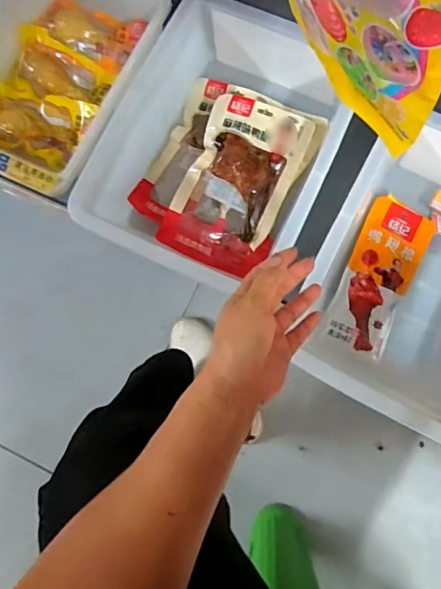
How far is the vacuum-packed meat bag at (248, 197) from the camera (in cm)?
63.3
